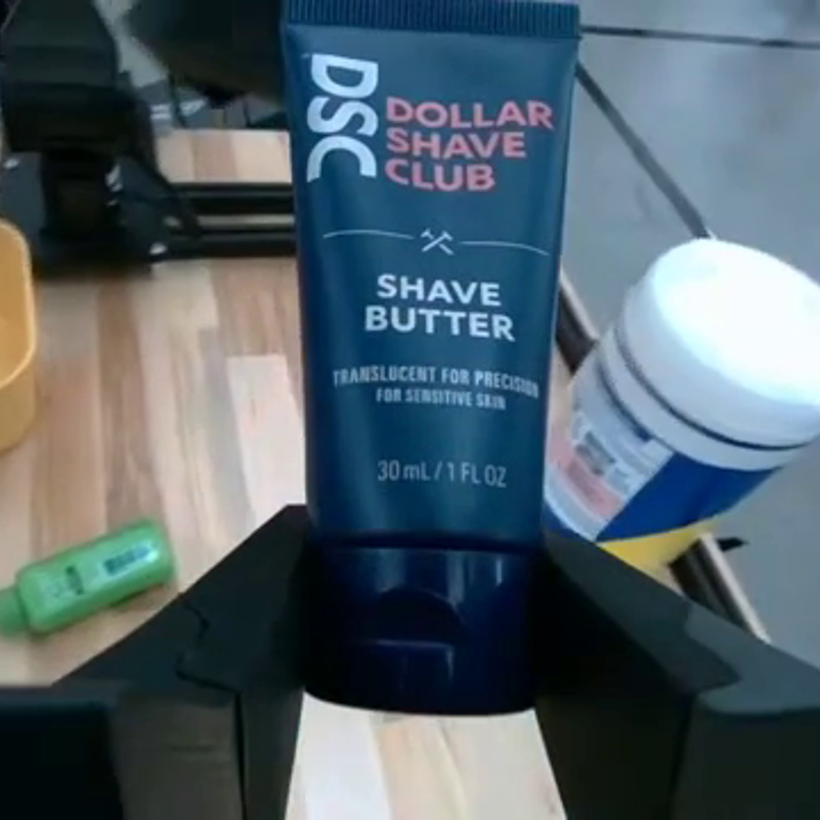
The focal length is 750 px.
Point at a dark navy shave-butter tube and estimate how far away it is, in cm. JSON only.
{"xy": [429, 83], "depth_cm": 9.2}
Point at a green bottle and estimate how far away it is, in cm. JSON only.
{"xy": [110, 568], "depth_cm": 40.6}
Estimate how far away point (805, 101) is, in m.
3.275
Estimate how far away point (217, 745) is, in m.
0.056
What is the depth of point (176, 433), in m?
0.499
